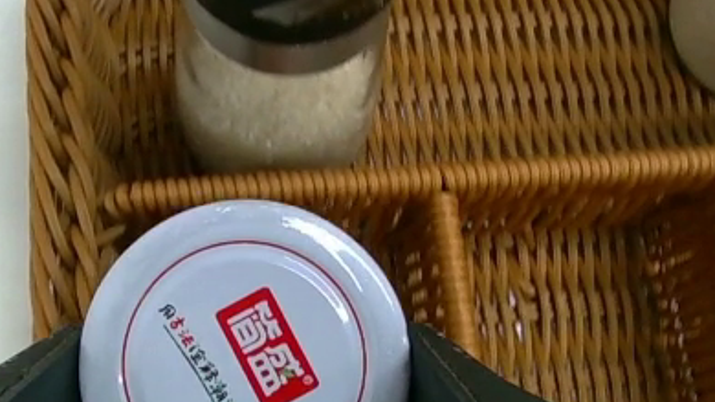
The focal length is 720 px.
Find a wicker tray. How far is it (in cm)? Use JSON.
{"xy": [644, 248], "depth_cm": 23.9}
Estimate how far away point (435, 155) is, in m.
0.246
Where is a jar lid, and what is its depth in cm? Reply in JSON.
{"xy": [244, 349], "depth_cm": 13.1}
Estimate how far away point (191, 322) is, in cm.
13.1
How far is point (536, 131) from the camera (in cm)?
24.9
